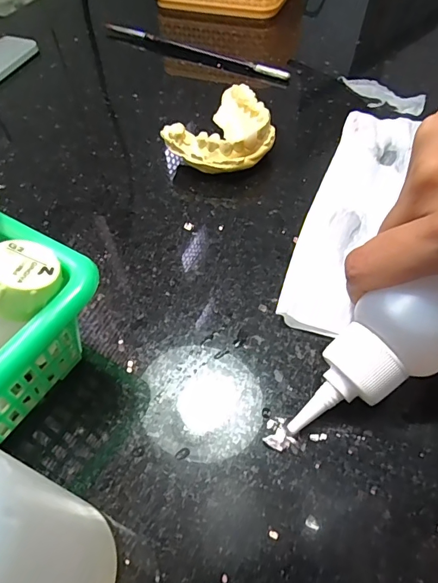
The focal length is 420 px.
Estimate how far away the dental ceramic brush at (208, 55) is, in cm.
35.5
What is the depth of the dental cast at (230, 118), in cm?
26.2
